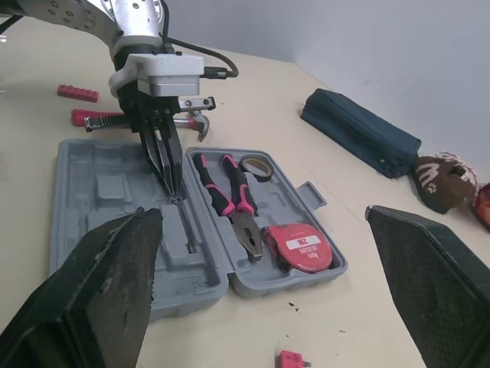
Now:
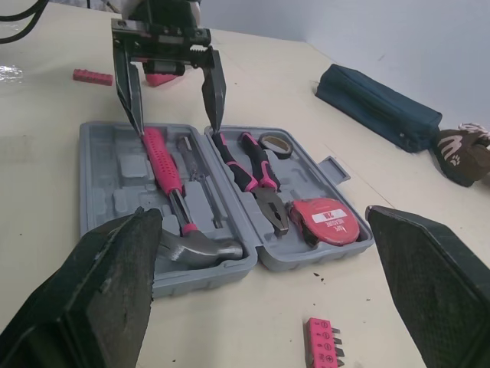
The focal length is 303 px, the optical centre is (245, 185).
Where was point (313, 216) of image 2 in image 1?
[287, 242]
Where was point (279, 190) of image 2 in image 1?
[256, 214]
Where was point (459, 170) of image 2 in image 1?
[436, 198]
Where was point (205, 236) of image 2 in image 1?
[178, 261]
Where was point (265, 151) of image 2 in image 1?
[245, 174]
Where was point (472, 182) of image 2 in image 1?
[447, 210]
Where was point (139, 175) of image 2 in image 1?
[116, 197]
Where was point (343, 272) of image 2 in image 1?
[315, 300]
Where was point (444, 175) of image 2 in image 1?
[421, 202]
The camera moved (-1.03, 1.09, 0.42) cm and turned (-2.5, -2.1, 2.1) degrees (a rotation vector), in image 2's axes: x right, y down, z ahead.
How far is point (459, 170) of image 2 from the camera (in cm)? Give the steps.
Match in image 1: (436, 198)
Lens distortion: small
Without the rotation = (436, 198) rotated by (2.5, 2.1, -2.1) degrees = (452, 178)
Parallax in y = 178 - 170 = 8 px, too small to triangulate
Depth by eye ≈ 49.5 cm
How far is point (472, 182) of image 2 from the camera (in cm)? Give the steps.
Match in image 1: (447, 210)
Lens distortion: small
Without the rotation = (447, 210) rotated by (2.5, 2.1, -2.1) degrees = (464, 189)
Parallax in x = 464 - 472 = -8 px, too small to triangulate
Depth by eye ≈ 49.8 cm
